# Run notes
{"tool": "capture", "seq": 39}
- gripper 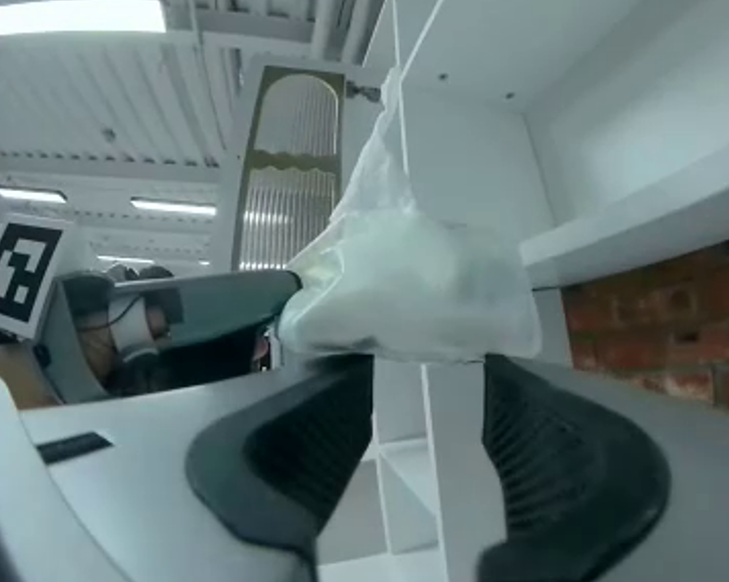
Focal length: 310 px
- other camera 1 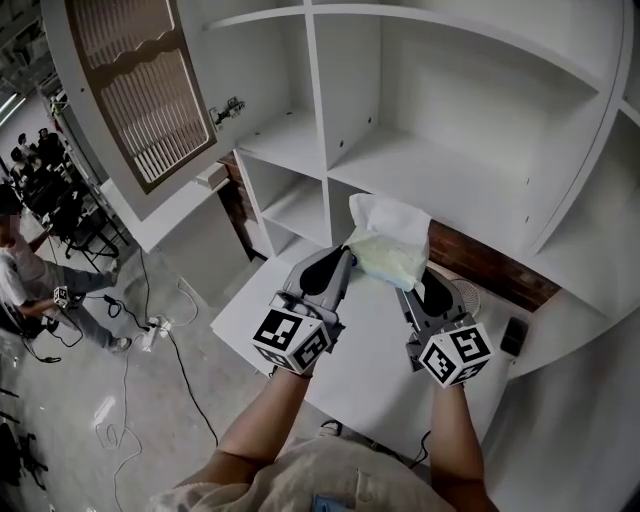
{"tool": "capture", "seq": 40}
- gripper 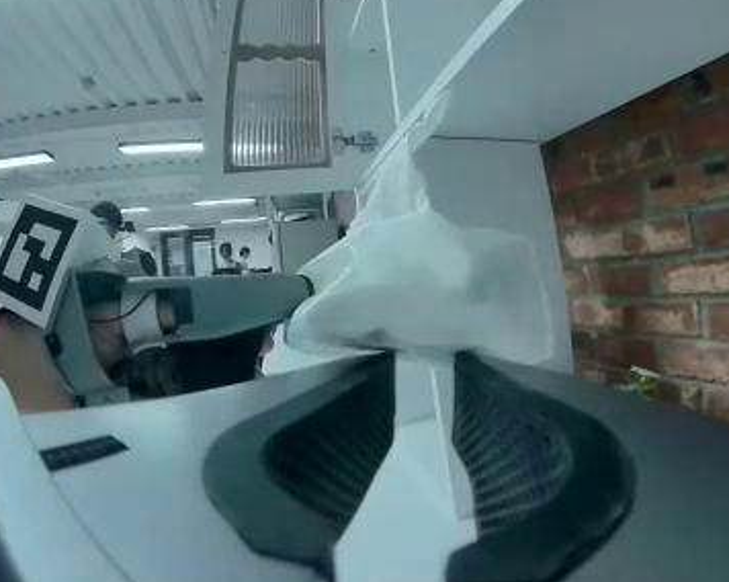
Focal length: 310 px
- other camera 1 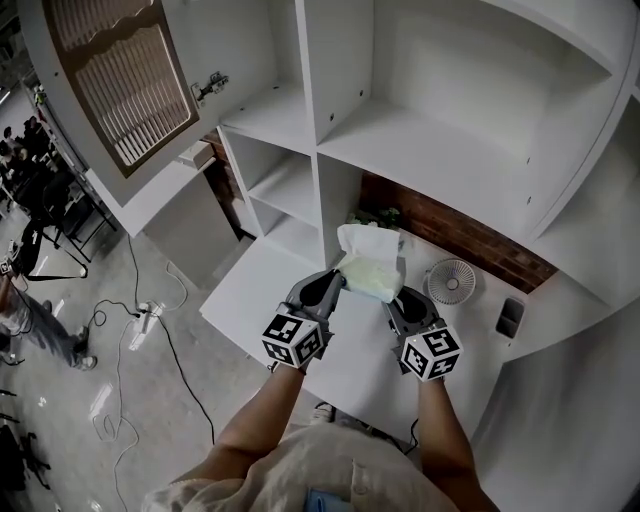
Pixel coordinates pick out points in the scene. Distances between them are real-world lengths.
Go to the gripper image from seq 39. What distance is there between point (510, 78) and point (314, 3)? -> Somewhere around 162.0 centimeters.
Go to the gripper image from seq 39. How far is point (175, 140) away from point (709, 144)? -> approx 342.3 centimeters
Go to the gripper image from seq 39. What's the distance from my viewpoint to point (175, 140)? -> Roughly 254.1 centimeters.
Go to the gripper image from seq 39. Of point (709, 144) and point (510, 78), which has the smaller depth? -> It looks like point (709, 144) is nearer.
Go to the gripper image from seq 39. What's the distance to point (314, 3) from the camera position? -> Maybe 125.4 centimeters.
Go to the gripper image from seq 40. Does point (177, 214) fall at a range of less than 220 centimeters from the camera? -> no
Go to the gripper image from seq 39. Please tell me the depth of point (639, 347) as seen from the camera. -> 34.3 centimeters, roughly.
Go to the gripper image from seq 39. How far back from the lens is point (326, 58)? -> Its depth is about 128.1 centimeters.
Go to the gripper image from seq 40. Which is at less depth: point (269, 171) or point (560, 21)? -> The closer one is point (560, 21).
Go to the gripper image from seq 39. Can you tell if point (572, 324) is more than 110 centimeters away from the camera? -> no
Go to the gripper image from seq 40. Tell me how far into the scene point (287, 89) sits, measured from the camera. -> Somewhere near 55.9 centimeters.
